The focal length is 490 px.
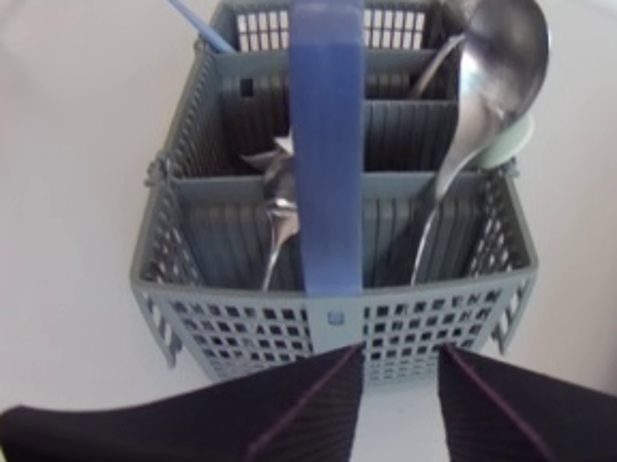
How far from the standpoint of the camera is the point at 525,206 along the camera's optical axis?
0.33m

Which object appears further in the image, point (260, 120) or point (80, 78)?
point (80, 78)

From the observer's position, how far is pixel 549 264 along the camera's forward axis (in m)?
0.30

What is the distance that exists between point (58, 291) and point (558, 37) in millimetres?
557

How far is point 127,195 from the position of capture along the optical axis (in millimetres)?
355

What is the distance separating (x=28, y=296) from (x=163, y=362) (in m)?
0.12

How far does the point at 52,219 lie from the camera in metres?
0.35

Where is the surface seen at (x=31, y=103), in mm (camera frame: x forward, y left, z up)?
(448, 303, 131)

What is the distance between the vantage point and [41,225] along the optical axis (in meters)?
0.34

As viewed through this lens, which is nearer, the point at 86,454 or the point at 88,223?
the point at 86,454

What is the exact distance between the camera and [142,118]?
16.22 inches

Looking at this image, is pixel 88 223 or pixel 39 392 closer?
pixel 39 392

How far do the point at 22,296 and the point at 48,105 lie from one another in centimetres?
22.6

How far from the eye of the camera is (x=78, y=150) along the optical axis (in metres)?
0.39

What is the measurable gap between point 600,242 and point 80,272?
370mm

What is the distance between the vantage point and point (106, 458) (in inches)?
1.74

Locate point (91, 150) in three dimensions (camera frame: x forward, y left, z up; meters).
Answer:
(0.392, 0.192, 0.068)

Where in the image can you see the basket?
(322,240)
